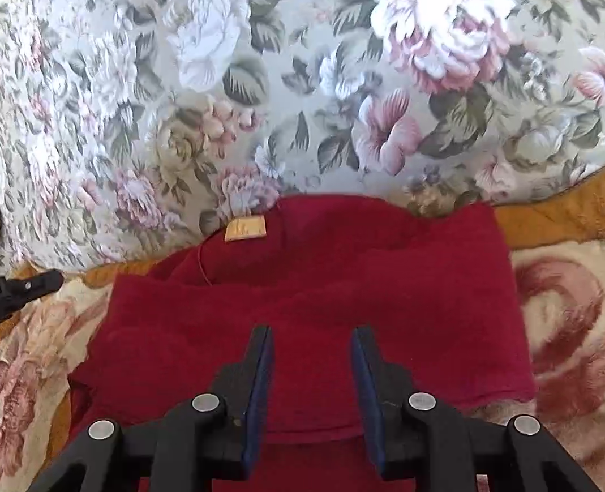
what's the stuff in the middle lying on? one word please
blanket
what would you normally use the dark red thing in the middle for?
it's a piece of clothing, so it's for wearing.
If I'm looking through this camera, how far away is the surface at (161, 12) (inches)? A rough figure will do. Tell me briefly.
Somewhere near 12 inches.
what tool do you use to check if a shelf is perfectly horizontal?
a spirit level
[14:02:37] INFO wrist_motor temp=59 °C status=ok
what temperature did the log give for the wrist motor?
the log shows the wrist motor at 59 °c.
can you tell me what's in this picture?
a black two-fingered gripper is in front of a folded dark red garment on a plush patterned blanket, with flowery fabric behind it.
